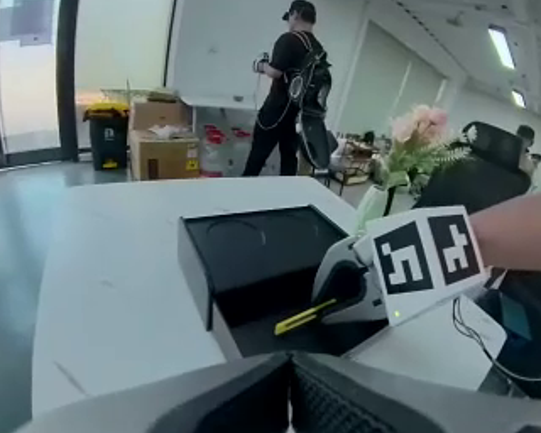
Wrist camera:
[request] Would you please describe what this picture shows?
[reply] The picture shows a gripper with black-and-white square markers reaching into an open container on a table, with flowers beside it and a person wearing a backpack standing in the background of a bright room.
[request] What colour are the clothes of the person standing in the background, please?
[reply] The person's clothes are black.
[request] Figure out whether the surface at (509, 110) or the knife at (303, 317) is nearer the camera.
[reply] the knife at (303, 317)
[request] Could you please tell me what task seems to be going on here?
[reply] A hand-held gripper seems to be placing a small tool into a container on the table, or picking it up from there.
